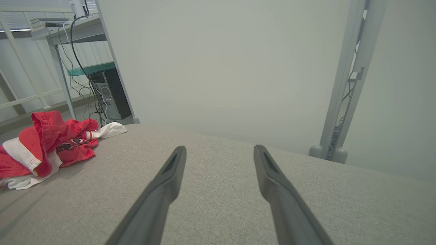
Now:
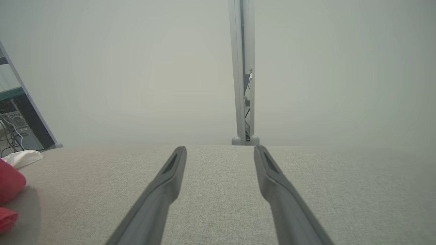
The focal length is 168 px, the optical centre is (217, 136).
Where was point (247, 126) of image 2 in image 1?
[335, 135]
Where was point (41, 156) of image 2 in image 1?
[124, 129]
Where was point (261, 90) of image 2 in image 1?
[369, 96]
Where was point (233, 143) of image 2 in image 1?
[311, 152]
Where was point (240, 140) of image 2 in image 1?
[322, 150]
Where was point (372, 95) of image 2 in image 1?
out of view
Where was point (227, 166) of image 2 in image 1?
[338, 196]
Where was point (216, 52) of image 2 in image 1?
[320, 42]
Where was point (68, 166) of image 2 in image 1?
[149, 146]
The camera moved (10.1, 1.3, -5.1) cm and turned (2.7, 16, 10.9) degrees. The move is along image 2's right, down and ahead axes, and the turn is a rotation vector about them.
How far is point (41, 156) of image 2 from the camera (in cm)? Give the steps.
Match in image 1: (124, 129)
Lens distortion: too large to triangulate
Depth by eye ≈ 47.3 cm
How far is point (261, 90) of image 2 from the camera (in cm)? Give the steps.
Match in image 1: (369, 96)
Lens distortion: too large to triangulate
Depth by eye ≈ 61.5 cm
